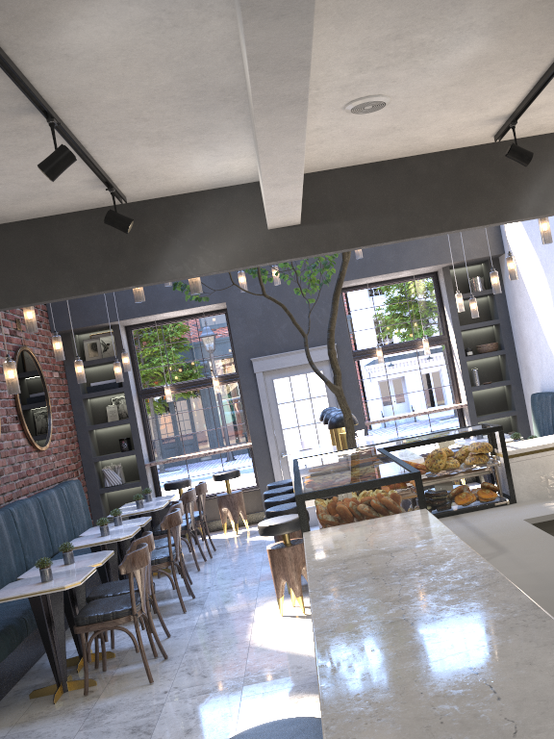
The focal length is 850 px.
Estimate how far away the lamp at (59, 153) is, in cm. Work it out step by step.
Endpoints: (49, 120), (74, 162)
Actual size ≈ 19.6 cm
Size in pixels = √((74 - 49)² + (162 - 120)²) = 49 px
Depth = focal length × actual size / size in pixels = 850 × 19.6 / 49 = 340.0 cm
